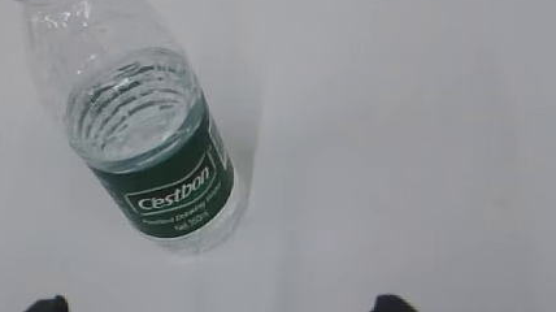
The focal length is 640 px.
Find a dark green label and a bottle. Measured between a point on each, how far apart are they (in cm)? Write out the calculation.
Dark green label: pixel (170, 196), depth ~ 27.5 cm
Bottle: pixel (113, 76), depth ~ 23.6 cm
Difference in the image plane ~ 4.9 cm
Depth difference = 27.5 - 23.6 = 3.9 cm
Total distance = sqrt(difference in the image plane**2 + depth difference**2) = sqrt(4.9**2 + 3.9**2) = 6.3 cm
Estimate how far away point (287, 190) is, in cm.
32.8
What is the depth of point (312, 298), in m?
0.291
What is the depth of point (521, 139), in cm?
30.5
